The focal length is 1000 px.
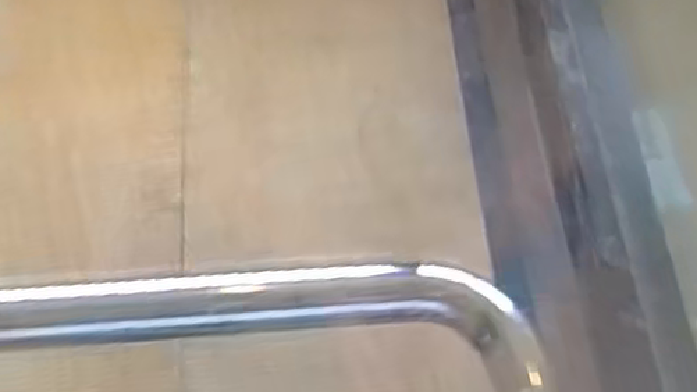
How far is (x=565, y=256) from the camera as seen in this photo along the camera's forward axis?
1410 mm

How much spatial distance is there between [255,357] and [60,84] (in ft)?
1.849

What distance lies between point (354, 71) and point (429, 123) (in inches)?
5.84

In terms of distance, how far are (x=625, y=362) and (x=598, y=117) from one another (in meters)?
0.341

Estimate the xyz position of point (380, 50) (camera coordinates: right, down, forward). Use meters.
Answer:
(0.052, -0.234, 1.599)

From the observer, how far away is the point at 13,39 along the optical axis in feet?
5.137

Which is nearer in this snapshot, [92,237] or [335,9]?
[92,237]

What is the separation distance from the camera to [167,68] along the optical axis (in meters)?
1.542

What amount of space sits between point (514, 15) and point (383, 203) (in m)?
0.423

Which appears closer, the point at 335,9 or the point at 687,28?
the point at 335,9

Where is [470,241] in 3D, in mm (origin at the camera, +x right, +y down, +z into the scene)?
(174, 64, 1418)

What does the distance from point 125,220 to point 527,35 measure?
701mm

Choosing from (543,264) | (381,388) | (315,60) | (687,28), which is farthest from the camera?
(687,28)

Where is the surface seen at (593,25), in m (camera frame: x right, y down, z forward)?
(0.363, -0.253, 1.476)

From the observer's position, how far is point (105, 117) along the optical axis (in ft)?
4.889

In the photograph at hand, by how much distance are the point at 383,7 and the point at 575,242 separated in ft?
1.700

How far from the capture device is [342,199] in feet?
4.765

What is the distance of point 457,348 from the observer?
4.176 feet

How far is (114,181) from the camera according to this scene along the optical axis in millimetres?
1432

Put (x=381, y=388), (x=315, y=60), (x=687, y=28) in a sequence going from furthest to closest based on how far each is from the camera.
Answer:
(x=687, y=28), (x=315, y=60), (x=381, y=388)

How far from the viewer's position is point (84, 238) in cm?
138.7

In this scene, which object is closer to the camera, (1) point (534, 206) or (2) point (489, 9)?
(1) point (534, 206)

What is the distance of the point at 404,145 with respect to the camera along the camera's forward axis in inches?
58.94
